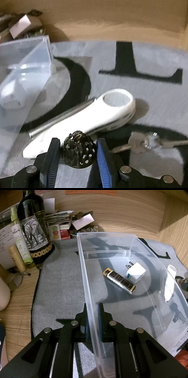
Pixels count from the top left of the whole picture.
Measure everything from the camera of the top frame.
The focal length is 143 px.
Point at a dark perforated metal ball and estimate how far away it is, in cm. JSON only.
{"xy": [78, 151], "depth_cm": 11.1}
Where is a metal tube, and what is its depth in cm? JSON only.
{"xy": [61, 116], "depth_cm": 18.2}
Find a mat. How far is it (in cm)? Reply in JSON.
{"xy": [172, 164], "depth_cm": 12.5}
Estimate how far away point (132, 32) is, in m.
0.341
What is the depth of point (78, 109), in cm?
18.7
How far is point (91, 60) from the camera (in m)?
0.286
